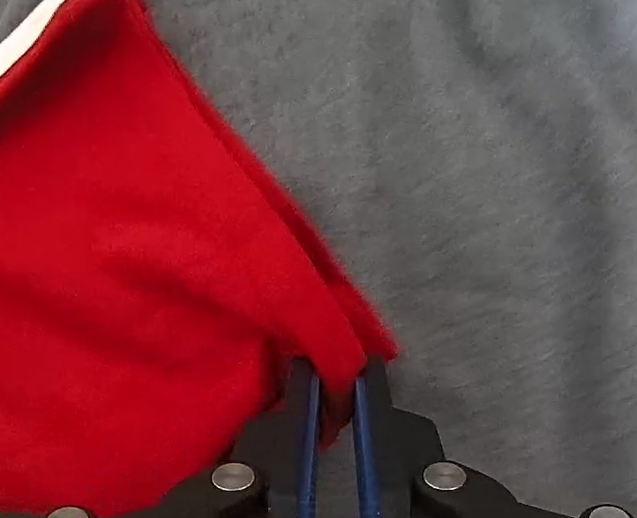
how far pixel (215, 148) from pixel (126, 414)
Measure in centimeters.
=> 8.1
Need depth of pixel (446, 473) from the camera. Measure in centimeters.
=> 7.7
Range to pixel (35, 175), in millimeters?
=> 171
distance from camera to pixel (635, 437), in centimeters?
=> 12.5
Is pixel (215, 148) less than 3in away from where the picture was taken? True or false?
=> false
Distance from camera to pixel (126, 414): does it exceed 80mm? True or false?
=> true
